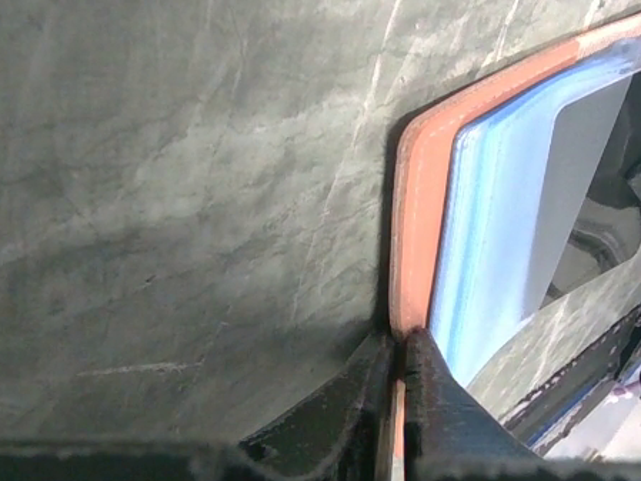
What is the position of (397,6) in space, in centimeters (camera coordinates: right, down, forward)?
(1.2, -3.6, 9.4)

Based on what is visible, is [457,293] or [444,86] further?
[457,293]

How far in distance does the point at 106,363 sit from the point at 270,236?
0.100 ft

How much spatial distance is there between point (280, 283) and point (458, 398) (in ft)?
0.123

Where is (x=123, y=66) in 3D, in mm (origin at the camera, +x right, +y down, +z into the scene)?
(-21, -19, 73)

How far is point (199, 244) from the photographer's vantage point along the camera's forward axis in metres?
0.094

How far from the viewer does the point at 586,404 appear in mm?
425

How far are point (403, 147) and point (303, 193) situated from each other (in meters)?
0.021

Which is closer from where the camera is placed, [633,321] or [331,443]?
[331,443]

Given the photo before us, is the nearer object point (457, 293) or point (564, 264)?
point (457, 293)

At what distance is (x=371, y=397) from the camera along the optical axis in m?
0.098

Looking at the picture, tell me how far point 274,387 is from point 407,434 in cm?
5.0

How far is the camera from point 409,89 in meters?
0.106

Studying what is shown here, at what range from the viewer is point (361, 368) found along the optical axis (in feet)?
0.367

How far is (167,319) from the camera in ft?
0.322

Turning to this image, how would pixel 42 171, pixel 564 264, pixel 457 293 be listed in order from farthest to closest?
pixel 564 264 > pixel 457 293 > pixel 42 171

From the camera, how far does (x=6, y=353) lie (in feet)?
0.273

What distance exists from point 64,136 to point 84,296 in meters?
0.023

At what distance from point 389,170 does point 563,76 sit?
49 millimetres

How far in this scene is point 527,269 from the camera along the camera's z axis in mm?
166

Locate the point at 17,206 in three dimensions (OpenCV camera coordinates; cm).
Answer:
(-3.2, -0.4, 7.4)

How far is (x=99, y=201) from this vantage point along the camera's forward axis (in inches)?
3.15

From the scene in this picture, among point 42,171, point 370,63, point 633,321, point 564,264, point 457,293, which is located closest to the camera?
point 42,171
